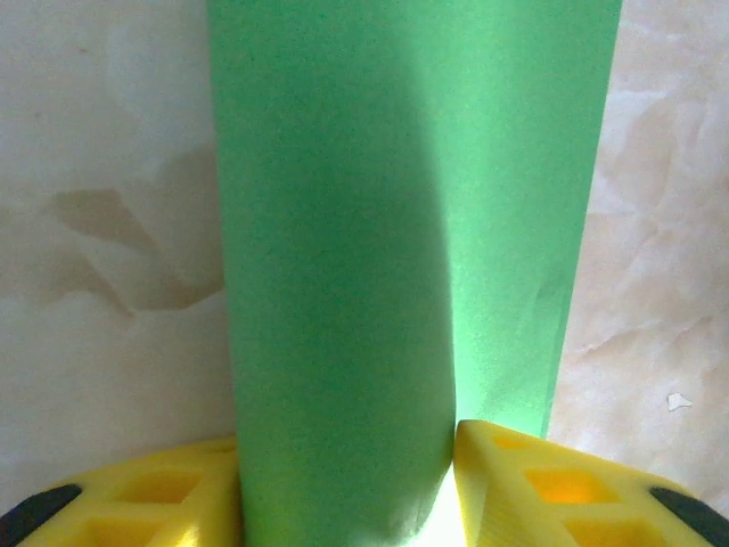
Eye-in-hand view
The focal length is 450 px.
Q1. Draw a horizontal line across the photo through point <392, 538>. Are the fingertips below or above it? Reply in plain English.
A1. The fingertips appear above point <392, 538> in the photo.

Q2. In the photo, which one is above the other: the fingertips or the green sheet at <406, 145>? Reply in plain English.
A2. The green sheet at <406, 145> appears above the fingertips in the photo.

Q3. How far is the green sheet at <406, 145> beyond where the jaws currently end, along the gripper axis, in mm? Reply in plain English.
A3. Looking down the gripper's axis, the fingertips are behind the green sheet at <406, 145> by 6 mm.

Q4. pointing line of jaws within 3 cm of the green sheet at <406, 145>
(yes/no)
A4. No

